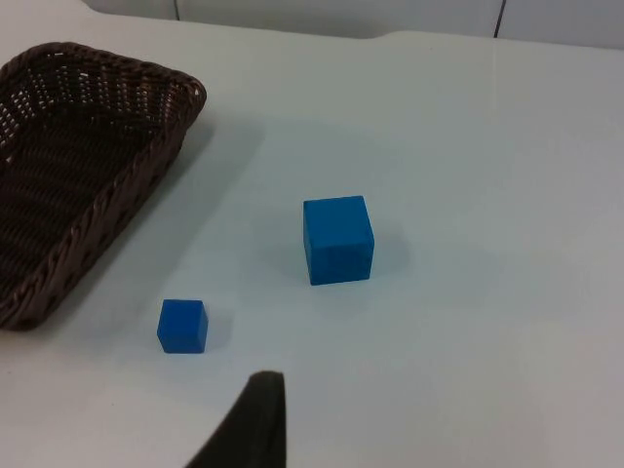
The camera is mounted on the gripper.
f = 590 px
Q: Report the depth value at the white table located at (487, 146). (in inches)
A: about 23.4 in
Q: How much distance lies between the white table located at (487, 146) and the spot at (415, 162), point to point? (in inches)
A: about 3.0 in
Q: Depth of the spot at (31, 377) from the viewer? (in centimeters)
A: about 43.4 cm
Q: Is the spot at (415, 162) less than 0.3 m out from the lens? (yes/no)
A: no
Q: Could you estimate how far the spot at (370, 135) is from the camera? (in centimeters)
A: about 61.0 cm
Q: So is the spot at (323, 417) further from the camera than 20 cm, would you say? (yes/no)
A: yes
